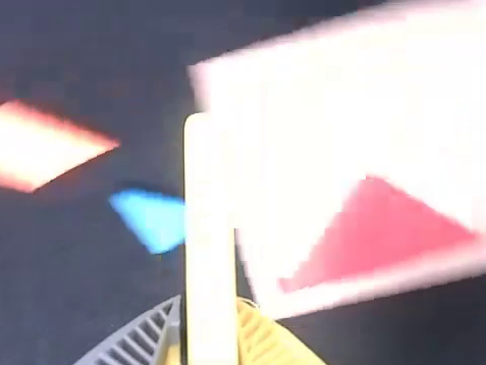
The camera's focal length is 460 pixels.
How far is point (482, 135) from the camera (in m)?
0.190
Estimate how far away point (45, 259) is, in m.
0.215
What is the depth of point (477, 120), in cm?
18.8
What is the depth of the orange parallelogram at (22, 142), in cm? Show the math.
Physical size ≈ 3.7 cm
Edge pixels: (10, 188), (33, 106)
Size in pixels = sqrt((33 - 10)^2 + (188 - 106)^2) = 85 px
Depth = focal length * physical size / size in pixels = 460 * 3.7 / 85 = 20.0 cm
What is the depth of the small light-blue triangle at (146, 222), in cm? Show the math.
Physical size ≈ 2.6 cm
Edge pixels: (146, 191), (146, 247)
Size in pixels = 247 - 191 = 56 px
Depth = focal length * physical size / size in pixels = 460 * 2.6 / 56 = 21.4 cm
